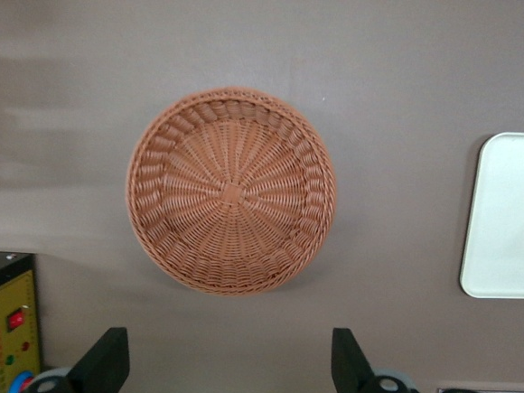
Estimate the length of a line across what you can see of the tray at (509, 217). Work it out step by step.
True size ≈ 26.9 cm
Edges: (502, 133), (502, 298)
Size in pixels = 298 - 133 = 165 px
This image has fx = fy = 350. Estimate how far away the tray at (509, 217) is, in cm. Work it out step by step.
Depth = focal length · true size / size in pixels = 350 · 26.9 / 165 = 57.1 cm
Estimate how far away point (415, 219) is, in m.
0.551
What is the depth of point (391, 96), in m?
0.511
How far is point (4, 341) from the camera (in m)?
0.486
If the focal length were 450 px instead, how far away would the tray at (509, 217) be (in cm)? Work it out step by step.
Depth = focal length · true size / size in pixels = 450 · 26.9 / 165 = 73.4 cm
